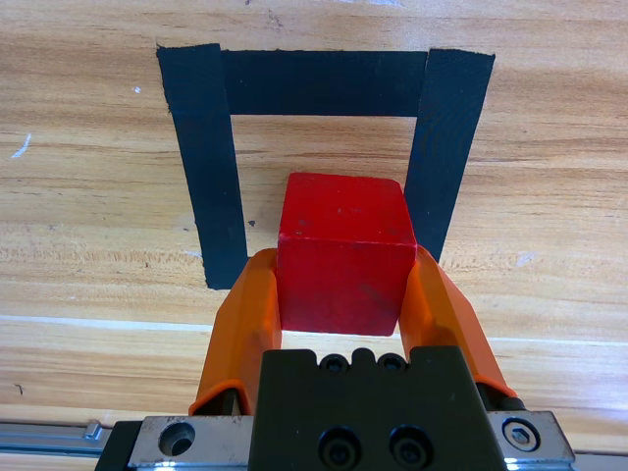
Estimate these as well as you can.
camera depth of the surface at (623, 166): 0.13 metres
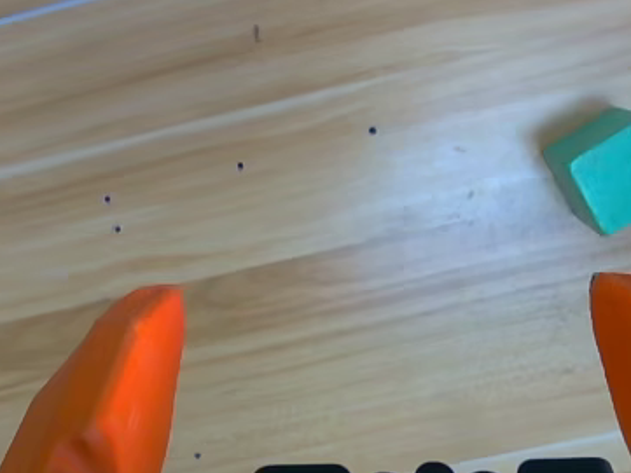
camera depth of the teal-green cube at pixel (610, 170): 0.30 metres
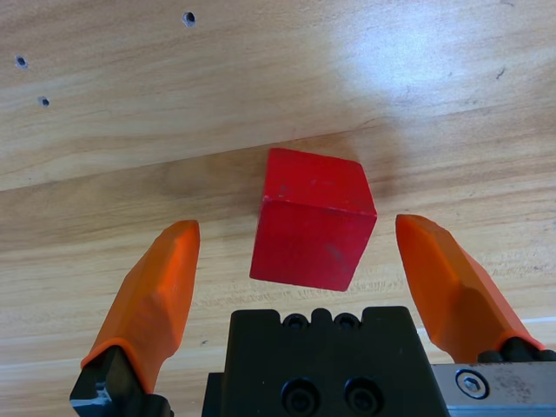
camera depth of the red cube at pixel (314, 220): 0.12 metres
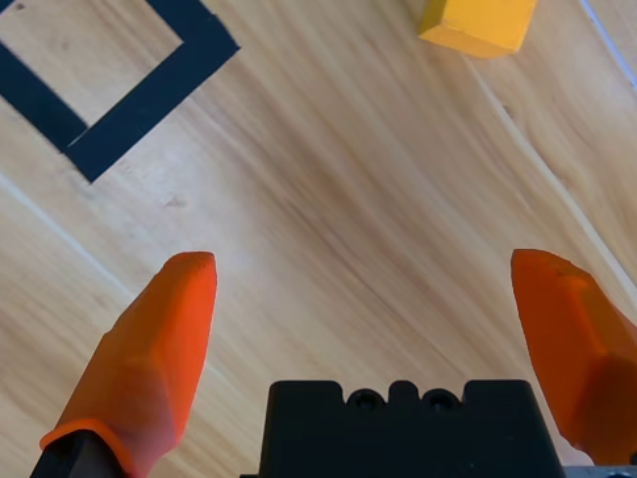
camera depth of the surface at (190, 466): 0.31 metres
